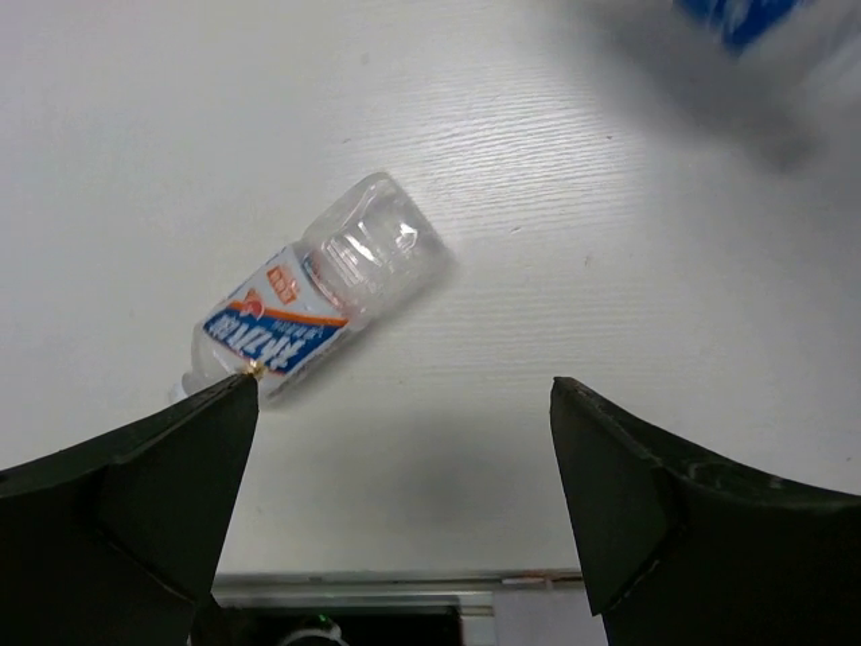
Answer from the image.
Operator: Looking at the picture, what's the actual width of the blue label at (x=273, y=337) (millimeters)?
Robot: 31
Operator: How long is the blue label at (x=273, y=337) at its longest point (millimeters)?
Robot: 67
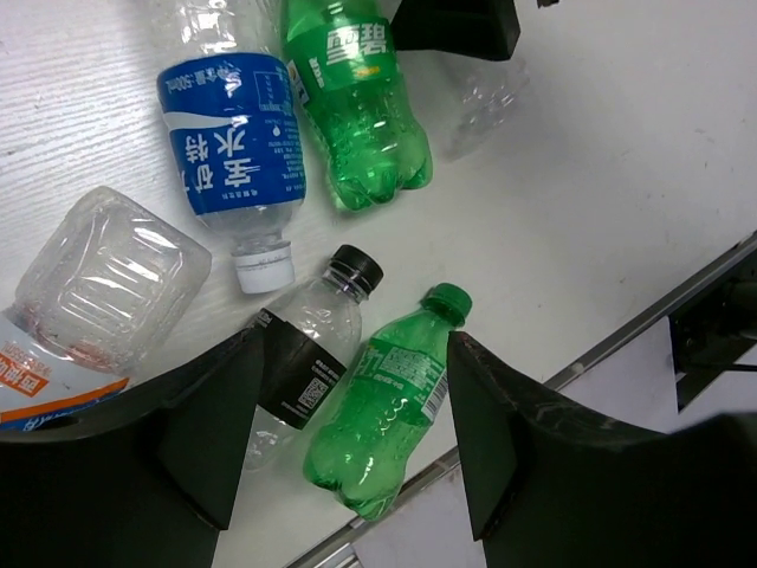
Operator: Looking at the picture, what's the actual width of the green plastic bottle at (x=358, y=454) (millimeters)?
Robot: 57
Operator: How long is the green plastic bottle at (x=358, y=454) at its longest point (millimeters)?
Robot: 154
